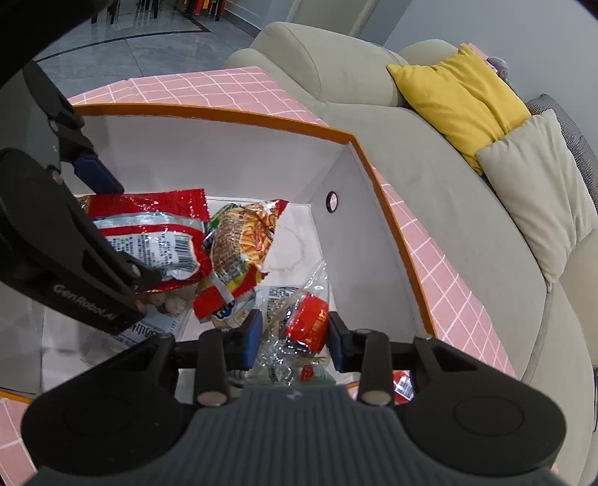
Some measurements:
The range from the camera to pixel column 179, row 135 is 208 mm.
The actual distance between pixel column 389, row 102 and pixel column 404, row 394 is close to 745 mm.
The z-distance from the camera to pixel column 404, row 394 is 240 mm.
The direct distance between pixel column 230, row 235 and pixel column 67, row 175 works out to 183 mm.
The picture puts pixel column 389, row 102 at a depth of 690 mm.
